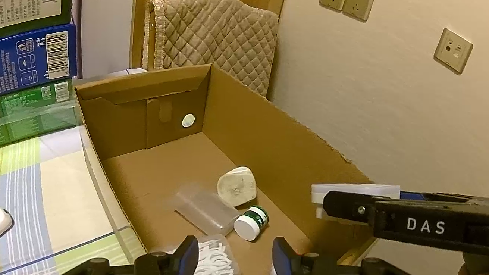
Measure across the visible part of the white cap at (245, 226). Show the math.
Actual size ≈ 3.2 cm
Edges: (237, 218), (256, 237)
Size in the image = √((256 - 237)² + (237 - 218)²) = 27 px
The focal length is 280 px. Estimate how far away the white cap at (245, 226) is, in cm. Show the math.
Distance from the camera = focal length × actual size / size in the image = 280 × 3.2 / 27 = 33.2 cm
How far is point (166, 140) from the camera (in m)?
0.440
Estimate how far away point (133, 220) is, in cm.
32.3
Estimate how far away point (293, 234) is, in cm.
35.4
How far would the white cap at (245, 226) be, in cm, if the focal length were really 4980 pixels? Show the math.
Distance from the camera = focal length × actual size / size in the image = 4980 × 3.2 / 27 = 590.2 cm
